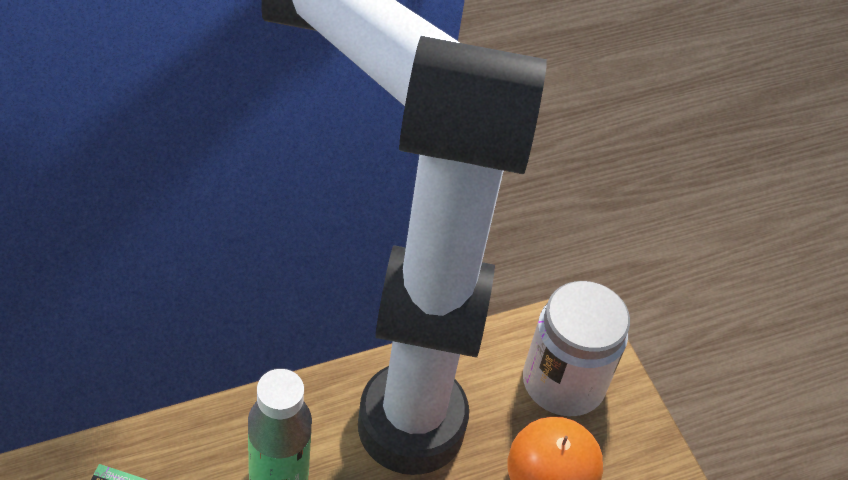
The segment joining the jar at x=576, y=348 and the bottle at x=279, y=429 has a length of 22 cm.
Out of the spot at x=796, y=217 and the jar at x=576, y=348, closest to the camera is the jar at x=576, y=348.
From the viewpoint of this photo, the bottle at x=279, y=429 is 81 cm away.
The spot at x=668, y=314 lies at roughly 178 cm from the camera.
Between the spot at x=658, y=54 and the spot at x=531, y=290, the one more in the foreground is the spot at x=531, y=290.
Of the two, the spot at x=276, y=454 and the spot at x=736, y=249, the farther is the spot at x=736, y=249.
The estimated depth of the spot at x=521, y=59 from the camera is 65 cm.
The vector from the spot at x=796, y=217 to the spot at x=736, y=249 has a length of 13 cm.
